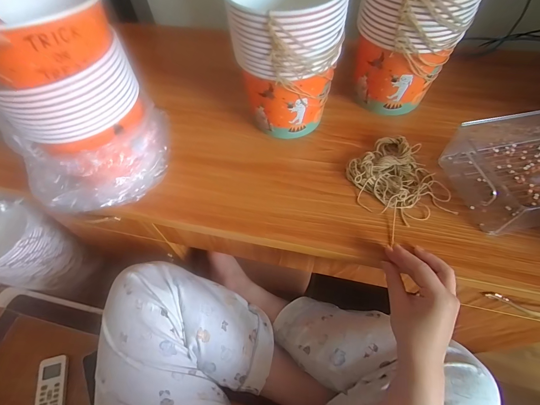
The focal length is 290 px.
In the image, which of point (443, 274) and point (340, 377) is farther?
point (340, 377)

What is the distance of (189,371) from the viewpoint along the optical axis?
48.6 centimetres

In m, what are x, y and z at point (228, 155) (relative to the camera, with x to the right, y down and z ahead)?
(-0.073, -0.083, 0.510)

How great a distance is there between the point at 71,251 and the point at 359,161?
0.780 m

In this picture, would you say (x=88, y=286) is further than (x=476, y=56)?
Yes

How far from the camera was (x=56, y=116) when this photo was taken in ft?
1.097

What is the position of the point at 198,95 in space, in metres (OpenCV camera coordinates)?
(-0.157, -0.235, 0.629)

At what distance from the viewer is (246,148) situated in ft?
1.706

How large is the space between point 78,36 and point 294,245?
35.4 cm

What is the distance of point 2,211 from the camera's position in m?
0.664

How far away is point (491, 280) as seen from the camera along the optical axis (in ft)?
1.213

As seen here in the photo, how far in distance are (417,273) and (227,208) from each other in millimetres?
280

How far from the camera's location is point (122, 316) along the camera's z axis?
48.3 centimetres

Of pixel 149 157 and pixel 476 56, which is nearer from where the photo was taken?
pixel 149 157

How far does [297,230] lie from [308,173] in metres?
0.109

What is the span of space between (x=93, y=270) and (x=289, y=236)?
731 mm

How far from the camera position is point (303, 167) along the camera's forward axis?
19.20 inches

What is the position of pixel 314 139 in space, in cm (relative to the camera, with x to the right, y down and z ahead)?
(8.3, -11.7, 53.5)

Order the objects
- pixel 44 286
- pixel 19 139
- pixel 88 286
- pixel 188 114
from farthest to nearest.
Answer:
pixel 88 286
pixel 44 286
pixel 188 114
pixel 19 139

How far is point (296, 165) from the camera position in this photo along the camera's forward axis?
0.491 m

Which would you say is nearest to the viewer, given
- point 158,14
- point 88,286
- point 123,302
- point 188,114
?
point 123,302

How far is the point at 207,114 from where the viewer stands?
1.899ft

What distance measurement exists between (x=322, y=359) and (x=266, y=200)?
29.3 cm
